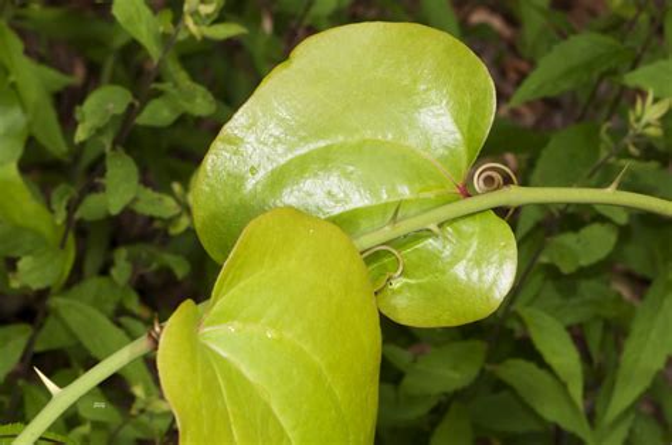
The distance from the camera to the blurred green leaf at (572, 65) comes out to 614 millimeters.
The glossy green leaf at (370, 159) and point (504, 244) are 35 millimeters apart.
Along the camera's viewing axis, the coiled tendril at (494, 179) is 396 millimeters out.
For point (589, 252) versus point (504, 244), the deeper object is point (589, 252).
